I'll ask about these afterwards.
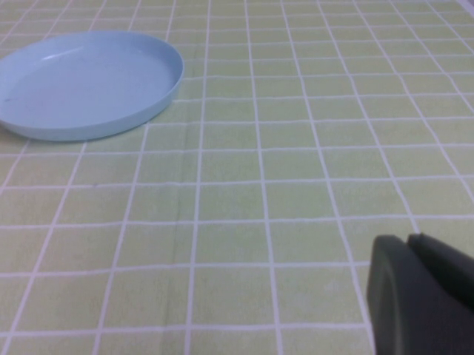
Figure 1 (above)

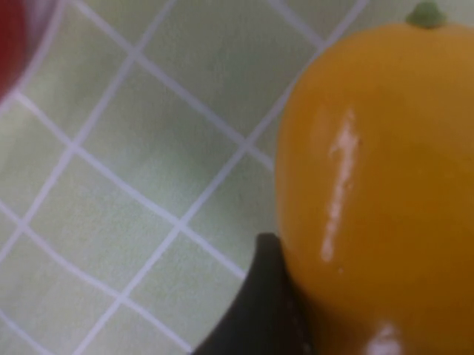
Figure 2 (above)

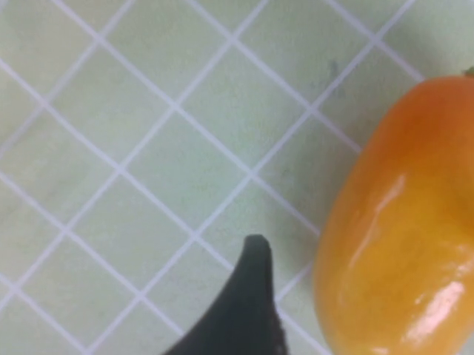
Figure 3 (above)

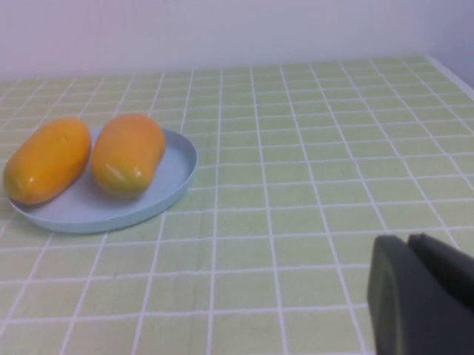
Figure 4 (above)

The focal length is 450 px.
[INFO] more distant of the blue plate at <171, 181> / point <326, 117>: point <326, 117>
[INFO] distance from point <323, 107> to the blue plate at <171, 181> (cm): 25
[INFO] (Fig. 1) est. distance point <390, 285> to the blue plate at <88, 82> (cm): 42
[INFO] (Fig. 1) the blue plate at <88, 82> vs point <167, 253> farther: blue plate at <88, 82>
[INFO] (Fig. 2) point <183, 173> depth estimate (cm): 17
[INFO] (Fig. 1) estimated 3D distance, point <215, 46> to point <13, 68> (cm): 21
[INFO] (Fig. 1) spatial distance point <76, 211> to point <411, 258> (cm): 27
